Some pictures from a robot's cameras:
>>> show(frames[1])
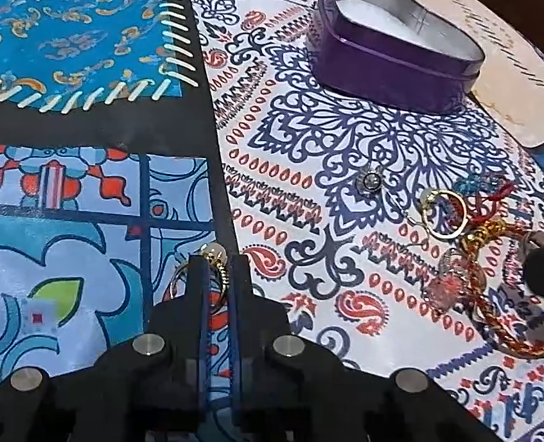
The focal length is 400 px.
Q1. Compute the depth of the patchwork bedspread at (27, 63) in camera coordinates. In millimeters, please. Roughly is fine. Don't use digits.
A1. one hundred fifty-one millimetres

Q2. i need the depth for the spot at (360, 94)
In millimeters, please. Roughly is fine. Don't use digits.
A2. one hundred seventy-five millimetres

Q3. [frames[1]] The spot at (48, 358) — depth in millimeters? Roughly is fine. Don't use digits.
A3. ninety-four millimetres

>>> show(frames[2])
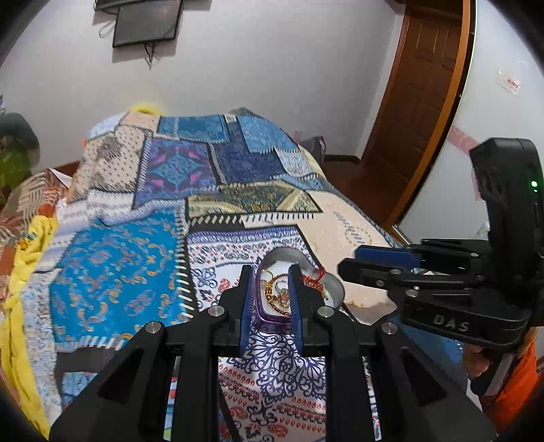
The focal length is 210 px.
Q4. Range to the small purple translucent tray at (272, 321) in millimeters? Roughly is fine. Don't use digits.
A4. one hundred seventy-two millimetres

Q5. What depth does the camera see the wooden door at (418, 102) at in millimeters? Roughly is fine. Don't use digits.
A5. one thousand two hundred sixty-five millimetres

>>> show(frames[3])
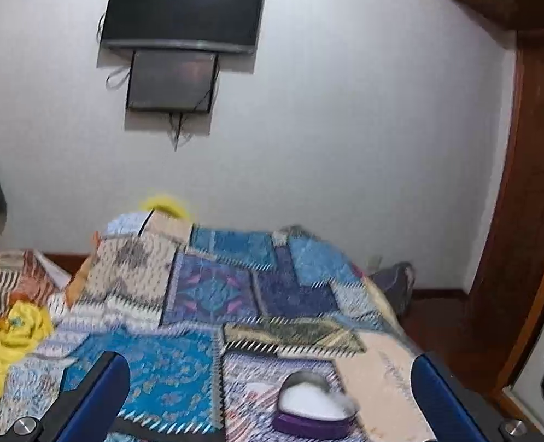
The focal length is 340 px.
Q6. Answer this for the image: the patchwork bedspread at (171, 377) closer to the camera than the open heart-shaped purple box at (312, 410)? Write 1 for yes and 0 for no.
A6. 0

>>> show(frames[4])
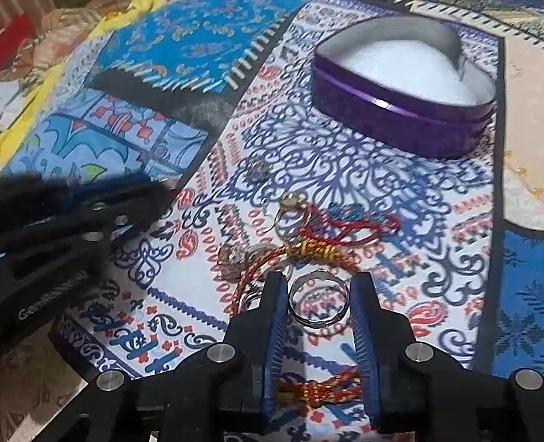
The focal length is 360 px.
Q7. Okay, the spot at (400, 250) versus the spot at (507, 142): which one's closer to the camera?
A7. the spot at (400, 250)

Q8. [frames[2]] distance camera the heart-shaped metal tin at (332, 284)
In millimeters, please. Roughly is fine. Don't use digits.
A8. two hundred twenty millimetres

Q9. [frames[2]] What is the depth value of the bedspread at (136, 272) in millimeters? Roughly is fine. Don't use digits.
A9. two hundred twelve millimetres

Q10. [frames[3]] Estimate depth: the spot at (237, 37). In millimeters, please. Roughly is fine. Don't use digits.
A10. one thousand three hundred eighty-two millimetres

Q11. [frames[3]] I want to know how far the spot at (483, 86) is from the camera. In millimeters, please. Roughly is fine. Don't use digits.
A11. one thousand seven hundred sixty-five millimetres

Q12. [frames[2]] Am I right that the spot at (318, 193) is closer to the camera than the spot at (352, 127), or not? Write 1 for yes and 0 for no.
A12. 1

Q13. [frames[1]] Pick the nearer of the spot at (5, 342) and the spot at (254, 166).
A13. the spot at (5, 342)

